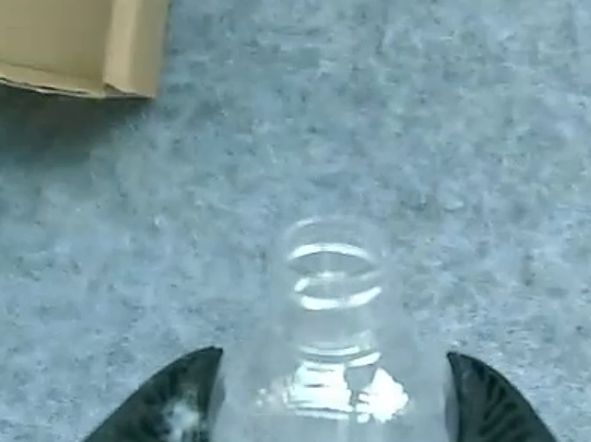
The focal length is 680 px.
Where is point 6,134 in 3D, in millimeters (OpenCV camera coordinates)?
(-86, -26, 210)

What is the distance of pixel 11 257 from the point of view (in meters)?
0.215

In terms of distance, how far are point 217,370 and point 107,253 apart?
10.6cm

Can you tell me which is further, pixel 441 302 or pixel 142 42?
pixel 441 302

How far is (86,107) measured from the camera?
0.682 feet

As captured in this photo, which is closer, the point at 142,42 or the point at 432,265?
the point at 142,42

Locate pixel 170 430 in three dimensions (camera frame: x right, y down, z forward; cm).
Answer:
(-1.9, 3.2, 10.2)

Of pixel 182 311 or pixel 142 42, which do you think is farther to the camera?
pixel 182 311

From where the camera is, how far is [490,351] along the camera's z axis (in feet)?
0.704

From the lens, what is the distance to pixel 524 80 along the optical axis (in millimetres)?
203

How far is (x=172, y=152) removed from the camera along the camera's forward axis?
20.9 cm

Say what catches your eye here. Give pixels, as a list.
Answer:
- bare-necked bottle (334, 283)

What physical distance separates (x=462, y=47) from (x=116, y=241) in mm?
120

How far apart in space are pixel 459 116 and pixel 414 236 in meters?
0.039

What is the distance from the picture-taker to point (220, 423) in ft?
0.371

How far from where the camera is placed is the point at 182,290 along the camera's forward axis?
0.214 m

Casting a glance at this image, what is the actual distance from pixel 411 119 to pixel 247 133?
5.0cm

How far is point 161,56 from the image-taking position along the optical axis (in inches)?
8.03
